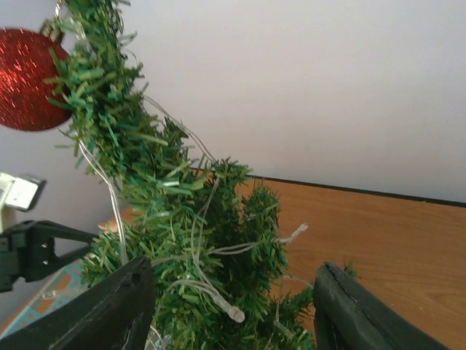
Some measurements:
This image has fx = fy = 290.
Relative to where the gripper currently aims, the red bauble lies 96 millimeters left and 58 millimeters up.
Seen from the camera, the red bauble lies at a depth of 128 millimeters.
